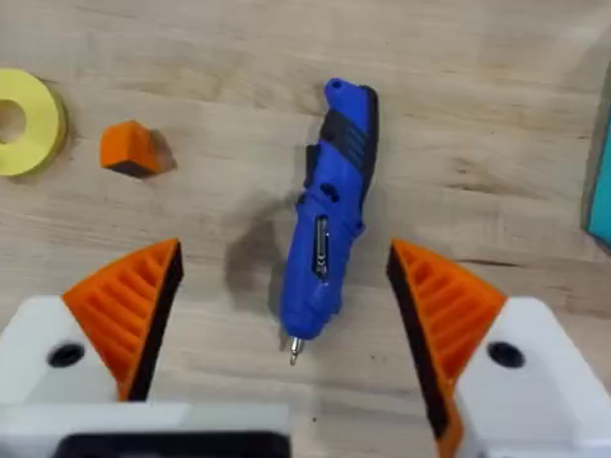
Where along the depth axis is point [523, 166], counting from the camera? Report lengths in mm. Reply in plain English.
Point [523, 166] appears at a camera distance of 410 millimetres.
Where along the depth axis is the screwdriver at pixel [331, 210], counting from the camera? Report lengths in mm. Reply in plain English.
The screwdriver at pixel [331, 210] appears at a camera distance of 357 millimetres.
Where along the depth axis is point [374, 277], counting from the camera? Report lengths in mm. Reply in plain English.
Point [374, 277] appears at a camera distance of 403 millimetres.
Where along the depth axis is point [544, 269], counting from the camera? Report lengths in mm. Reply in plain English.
Point [544, 269] appears at a camera distance of 413 millimetres.
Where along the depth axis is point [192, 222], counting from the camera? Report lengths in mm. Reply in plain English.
Point [192, 222] appears at a camera distance of 392 millimetres.
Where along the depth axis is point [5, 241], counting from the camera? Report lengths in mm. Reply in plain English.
Point [5, 241] appears at a camera distance of 381 millimetres.
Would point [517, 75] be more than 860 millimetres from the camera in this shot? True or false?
false
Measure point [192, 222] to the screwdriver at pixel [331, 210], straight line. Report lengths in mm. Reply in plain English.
The distance separating point [192, 222] and the screwdriver at pixel [331, 210] is roughly 121 millimetres.
